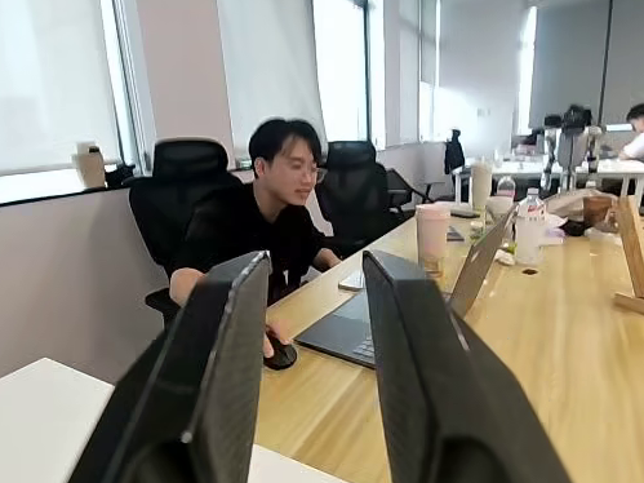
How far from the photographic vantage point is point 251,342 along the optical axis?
0.075 meters

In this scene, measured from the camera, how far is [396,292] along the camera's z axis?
0.233ft

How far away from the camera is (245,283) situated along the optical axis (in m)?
0.076

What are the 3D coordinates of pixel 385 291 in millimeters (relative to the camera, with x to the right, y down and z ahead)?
(12, 10, 75)

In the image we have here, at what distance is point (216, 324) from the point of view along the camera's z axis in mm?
63

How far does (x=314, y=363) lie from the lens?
0.603 m

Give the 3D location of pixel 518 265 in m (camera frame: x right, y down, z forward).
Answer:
(0.495, 0.062, 1.015)

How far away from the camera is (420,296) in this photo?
0.229 ft

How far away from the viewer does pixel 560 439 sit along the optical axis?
437 mm

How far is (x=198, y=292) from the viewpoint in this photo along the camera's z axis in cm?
7.1

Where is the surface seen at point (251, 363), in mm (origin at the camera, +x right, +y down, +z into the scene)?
(-14, 24, 75)

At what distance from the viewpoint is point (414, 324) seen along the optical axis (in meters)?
0.064
